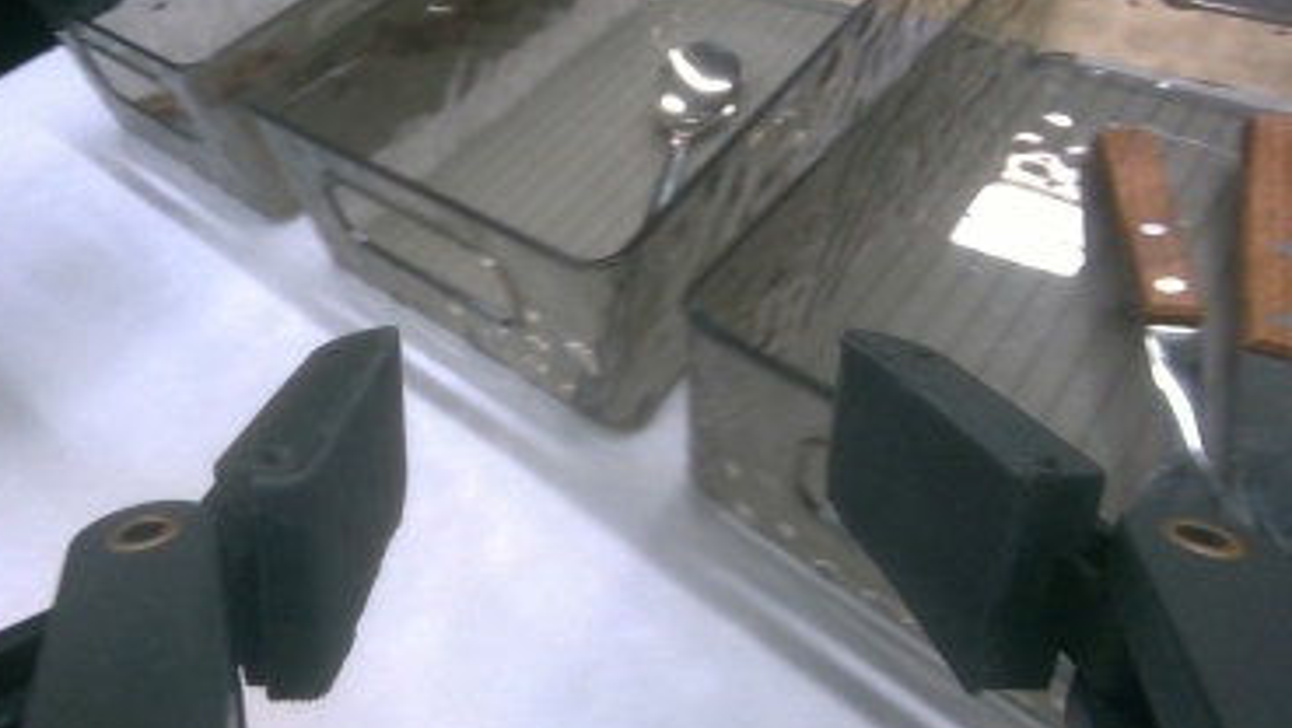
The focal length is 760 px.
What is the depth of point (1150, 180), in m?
0.256
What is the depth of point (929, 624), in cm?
8.2
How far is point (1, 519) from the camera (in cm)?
25.0
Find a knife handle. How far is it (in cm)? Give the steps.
Pixel: (1146, 218)
Edges: (1118, 237), (1175, 220)
Apparent size = √((1175 − 1118)² + (237 − 220)²) = 59 px
Actual size ≈ 1.8 cm
Distance = focal length × actual size / apparent size = 760 × 1.8 / 59 = 23.2 cm
